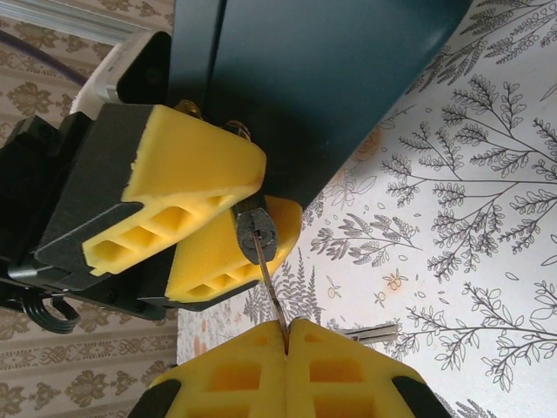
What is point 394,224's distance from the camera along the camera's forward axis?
0.691 ft

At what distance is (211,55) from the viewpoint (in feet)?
0.363

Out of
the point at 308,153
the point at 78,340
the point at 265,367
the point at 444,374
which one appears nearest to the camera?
the point at 265,367

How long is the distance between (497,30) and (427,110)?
0.158 feet

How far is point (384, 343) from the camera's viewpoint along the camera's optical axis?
21.2 centimetres

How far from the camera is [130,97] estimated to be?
0.516 feet

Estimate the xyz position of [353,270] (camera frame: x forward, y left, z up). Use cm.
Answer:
(24.1, -5.2, -4.4)

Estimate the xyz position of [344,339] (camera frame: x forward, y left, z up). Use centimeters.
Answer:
(7.9, -1.5, -3.0)

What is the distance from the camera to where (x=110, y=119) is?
11.5 cm

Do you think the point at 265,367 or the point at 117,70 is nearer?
the point at 265,367

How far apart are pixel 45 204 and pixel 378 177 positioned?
0.602ft

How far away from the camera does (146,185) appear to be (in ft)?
0.305

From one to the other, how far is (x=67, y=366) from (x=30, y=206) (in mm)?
695

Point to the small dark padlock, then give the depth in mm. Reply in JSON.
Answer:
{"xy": [256, 237], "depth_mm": 111}

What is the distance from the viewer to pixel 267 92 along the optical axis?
0.362 feet

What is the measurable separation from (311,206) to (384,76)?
0.686 feet

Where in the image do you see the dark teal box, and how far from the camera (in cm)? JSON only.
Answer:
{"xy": [331, 78], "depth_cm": 9.5}

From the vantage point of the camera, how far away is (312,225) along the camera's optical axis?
11.41 inches

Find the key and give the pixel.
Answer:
(271, 292)

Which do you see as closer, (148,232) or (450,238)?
(148,232)
